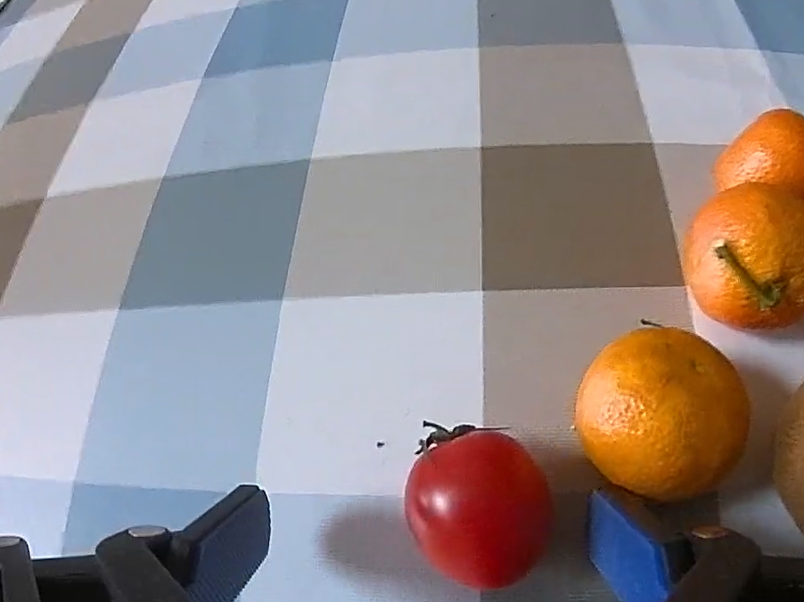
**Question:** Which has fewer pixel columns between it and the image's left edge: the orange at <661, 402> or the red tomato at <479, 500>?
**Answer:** the red tomato

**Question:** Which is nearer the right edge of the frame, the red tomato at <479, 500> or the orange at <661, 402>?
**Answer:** the orange

